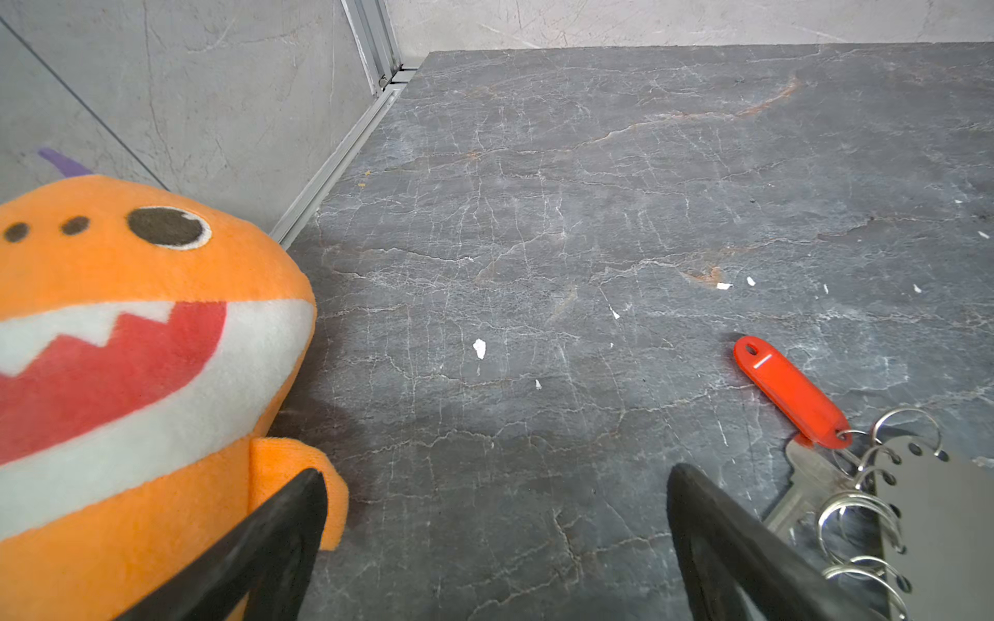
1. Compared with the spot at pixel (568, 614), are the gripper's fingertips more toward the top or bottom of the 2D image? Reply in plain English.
The gripper's fingertips are nearer the top of the 2D image than the spot at pixel (568, 614).
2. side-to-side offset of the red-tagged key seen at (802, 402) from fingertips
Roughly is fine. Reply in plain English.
Around 12cm right.
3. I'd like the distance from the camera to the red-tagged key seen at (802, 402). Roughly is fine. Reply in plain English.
14cm from the camera.
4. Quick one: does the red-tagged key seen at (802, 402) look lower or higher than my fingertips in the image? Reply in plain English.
In the image, the red-tagged key seen at (802, 402) appears higher than the fingertips.
